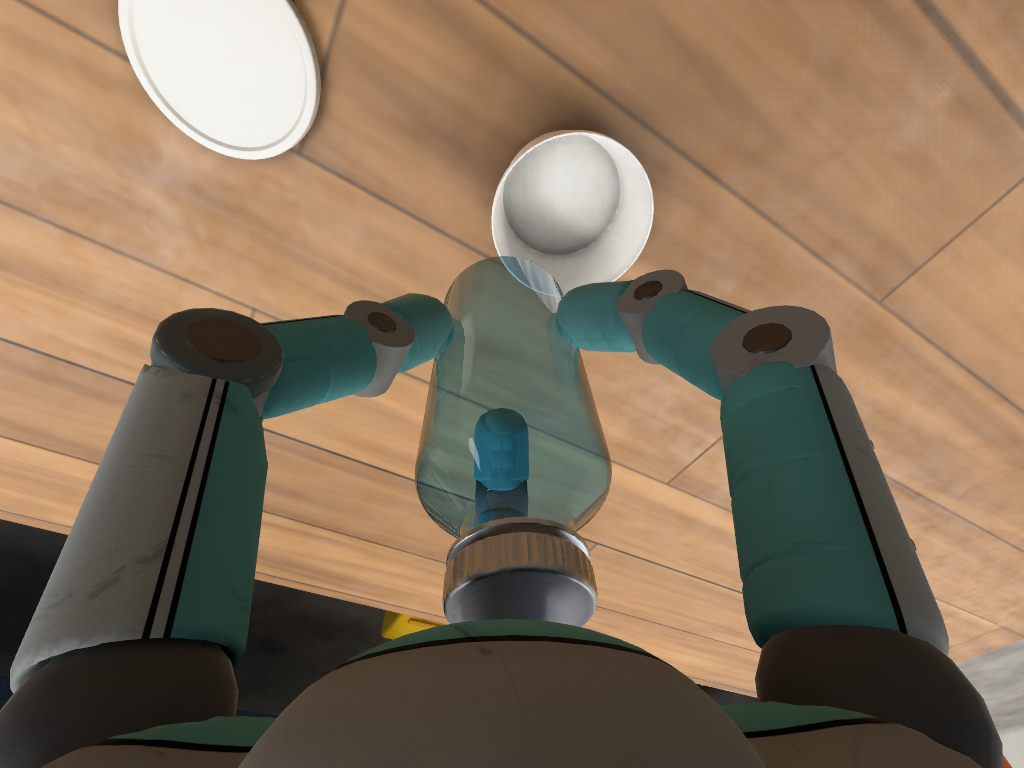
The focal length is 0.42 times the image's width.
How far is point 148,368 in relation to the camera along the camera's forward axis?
8.2 centimetres

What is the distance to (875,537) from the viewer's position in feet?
0.198

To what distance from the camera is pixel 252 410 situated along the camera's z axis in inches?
3.28

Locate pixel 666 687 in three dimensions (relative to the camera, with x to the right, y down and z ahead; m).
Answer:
(0.010, 0.020, 0.031)

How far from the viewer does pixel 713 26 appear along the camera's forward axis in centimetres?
26.7

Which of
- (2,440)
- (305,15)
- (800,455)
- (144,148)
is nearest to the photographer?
(800,455)

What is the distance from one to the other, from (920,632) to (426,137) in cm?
32.5

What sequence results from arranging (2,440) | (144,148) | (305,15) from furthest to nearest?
(2,440), (144,148), (305,15)

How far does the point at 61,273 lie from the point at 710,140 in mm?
479

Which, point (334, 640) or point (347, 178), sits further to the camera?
point (334, 640)

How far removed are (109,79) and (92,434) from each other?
1.082ft

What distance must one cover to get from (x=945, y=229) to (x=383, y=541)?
61.7 centimetres

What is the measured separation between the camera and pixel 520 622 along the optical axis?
0.122 feet

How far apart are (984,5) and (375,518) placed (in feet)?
2.084

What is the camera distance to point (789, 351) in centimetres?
8.7

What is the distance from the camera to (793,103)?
29.2 cm

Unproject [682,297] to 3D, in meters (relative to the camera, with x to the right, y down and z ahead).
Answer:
(0.044, -0.022, 0.117)

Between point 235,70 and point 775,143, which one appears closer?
point 235,70

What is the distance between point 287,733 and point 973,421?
26.00 inches

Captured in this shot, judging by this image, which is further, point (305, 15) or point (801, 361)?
point (305, 15)

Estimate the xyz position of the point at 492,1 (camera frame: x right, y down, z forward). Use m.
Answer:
(-0.011, -0.215, 0.257)

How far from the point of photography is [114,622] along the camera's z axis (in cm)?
5.2

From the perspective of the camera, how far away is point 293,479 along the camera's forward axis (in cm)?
48.9
